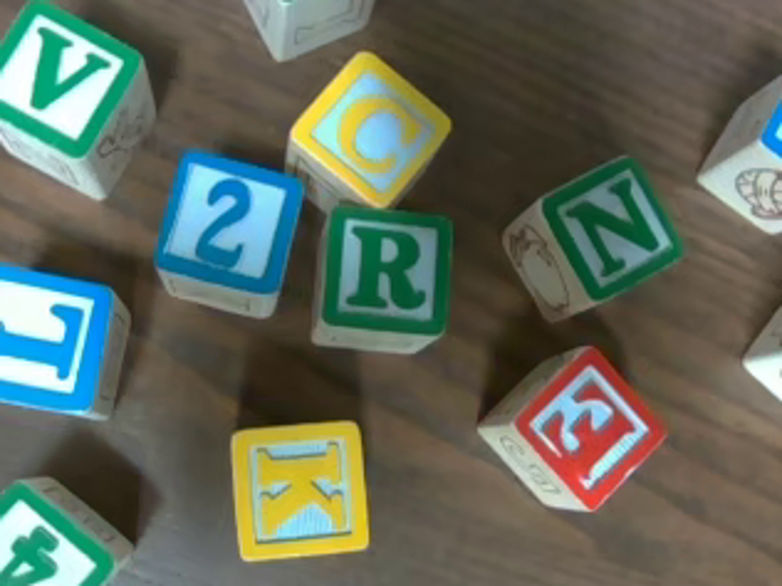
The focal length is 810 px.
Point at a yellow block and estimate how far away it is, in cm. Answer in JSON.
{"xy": [300, 493], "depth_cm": 18.5}
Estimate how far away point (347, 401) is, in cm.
21.9
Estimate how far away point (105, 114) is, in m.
0.185
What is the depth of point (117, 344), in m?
0.197
